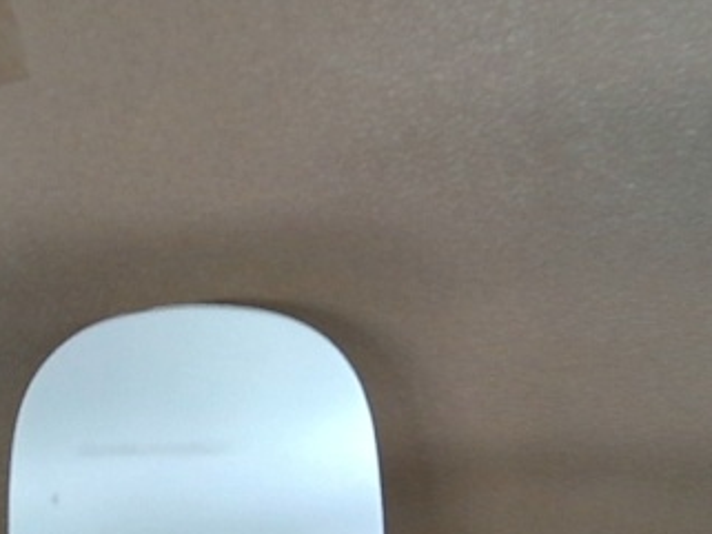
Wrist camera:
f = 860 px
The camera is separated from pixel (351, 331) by 0.143 m.
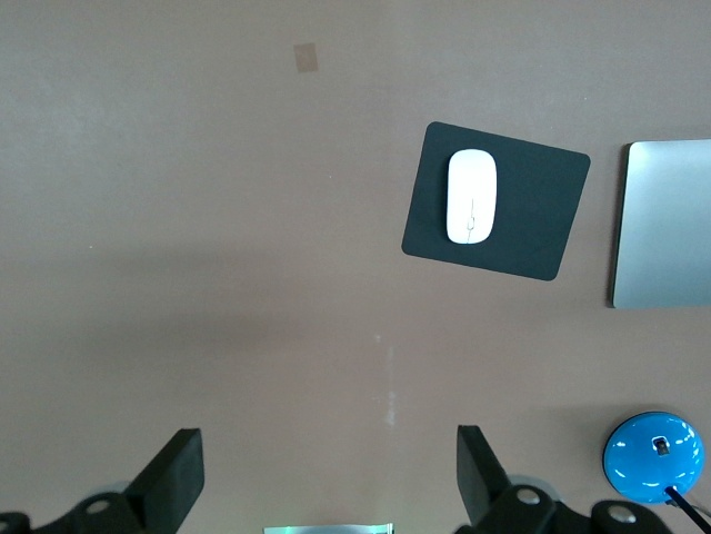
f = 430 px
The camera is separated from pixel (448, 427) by 0.606 m.
